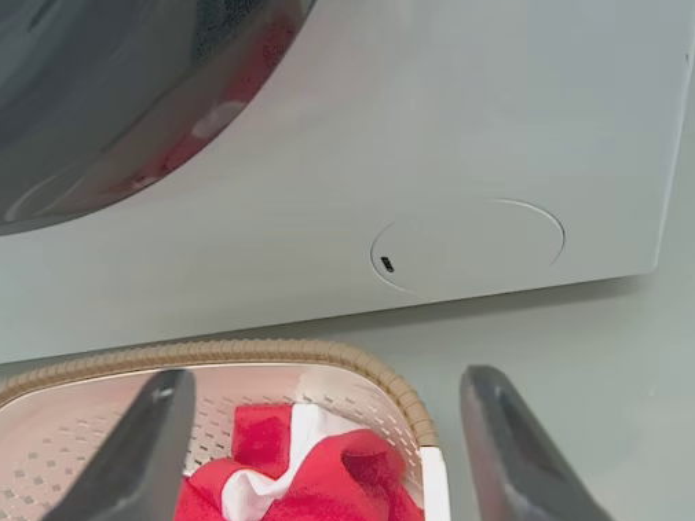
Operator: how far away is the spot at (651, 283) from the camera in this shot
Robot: About 44.9 centimetres.
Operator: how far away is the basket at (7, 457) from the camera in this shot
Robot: About 36.3 centimetres.
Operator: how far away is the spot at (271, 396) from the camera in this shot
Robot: About 37.4 centimetres.
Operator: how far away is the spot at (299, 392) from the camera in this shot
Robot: About 36.5 centimetres.
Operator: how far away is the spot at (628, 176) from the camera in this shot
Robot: About 35.1 centimetres.
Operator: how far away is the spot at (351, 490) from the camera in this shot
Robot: About 31.4 centimetres.
